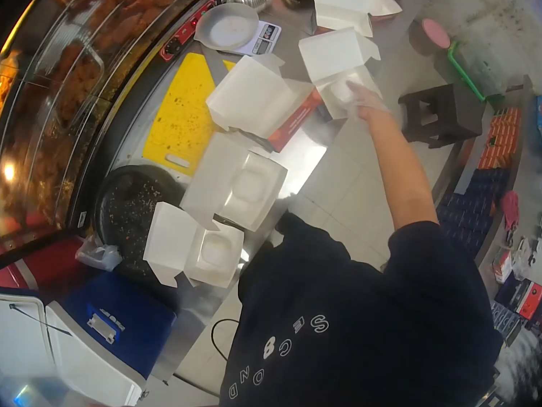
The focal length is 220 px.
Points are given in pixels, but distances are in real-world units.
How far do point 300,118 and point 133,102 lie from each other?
52.1 centimetres

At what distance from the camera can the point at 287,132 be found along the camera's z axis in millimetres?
489

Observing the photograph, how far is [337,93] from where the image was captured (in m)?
0.502

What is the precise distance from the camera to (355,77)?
1.805 feet

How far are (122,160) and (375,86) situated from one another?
80.2 cm

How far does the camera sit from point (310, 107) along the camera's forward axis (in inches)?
19.10

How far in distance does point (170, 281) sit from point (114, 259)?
0.220 m

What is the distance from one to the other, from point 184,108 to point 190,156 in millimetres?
142

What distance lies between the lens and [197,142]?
0.576 m

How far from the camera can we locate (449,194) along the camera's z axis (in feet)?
3.958

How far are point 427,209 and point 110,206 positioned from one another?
32.10 inches

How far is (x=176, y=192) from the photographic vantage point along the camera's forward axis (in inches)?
22.47

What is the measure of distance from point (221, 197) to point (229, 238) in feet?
0.455

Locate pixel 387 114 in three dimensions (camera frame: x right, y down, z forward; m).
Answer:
(0.241, -0.190, 0.393)

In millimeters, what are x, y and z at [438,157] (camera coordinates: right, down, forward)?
(1291, -368, 1335)

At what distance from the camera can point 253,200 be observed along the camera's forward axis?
59.5cm

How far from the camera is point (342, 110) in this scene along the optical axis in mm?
499

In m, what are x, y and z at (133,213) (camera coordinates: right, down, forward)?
(-0.423, 0.027, 0.588)
